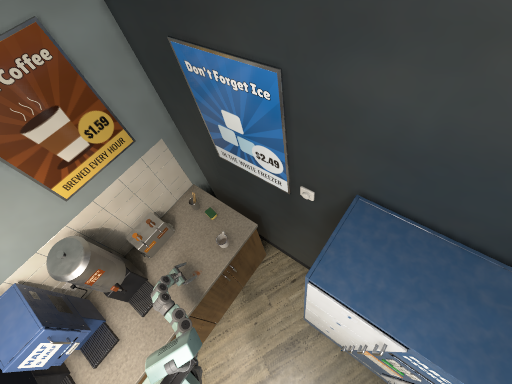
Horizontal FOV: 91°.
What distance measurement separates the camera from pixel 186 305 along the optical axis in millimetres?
1745

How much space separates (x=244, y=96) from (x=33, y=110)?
0.963 meters

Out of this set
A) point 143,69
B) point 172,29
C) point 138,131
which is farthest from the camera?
point 138,131

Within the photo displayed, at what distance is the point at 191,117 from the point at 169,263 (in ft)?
3.623

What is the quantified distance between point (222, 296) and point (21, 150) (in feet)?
5.447

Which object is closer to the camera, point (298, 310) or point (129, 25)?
point (129, 25)

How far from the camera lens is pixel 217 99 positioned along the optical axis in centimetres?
119.1

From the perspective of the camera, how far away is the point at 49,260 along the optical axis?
1.390m

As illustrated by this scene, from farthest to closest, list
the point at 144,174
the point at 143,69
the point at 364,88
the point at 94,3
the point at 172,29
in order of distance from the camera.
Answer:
the point at 144,174
the point at 143,69
the point at 94,3
the point at 172,29
the point at 364,88

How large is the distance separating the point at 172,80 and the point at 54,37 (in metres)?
0.503

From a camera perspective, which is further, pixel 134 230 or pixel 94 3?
pixel 134 230

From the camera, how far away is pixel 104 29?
122.5cm

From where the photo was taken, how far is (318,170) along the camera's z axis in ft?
3.745

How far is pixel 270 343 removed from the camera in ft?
7.570

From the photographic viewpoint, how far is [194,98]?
52.09 inches

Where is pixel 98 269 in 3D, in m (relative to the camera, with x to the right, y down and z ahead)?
(-0.896, 0.441, 1.433)

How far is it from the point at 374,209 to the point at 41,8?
1583 millimetres

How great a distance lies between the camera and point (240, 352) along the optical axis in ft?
7.570

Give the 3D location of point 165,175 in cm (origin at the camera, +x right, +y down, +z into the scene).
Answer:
(-70.9, -12.9, 197.4)

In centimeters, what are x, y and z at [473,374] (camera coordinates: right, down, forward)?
(62.6, 52.5, 72.6)

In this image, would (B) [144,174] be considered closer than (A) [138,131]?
No

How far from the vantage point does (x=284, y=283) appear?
2561 mm

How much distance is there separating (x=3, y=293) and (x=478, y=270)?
7.230 ft
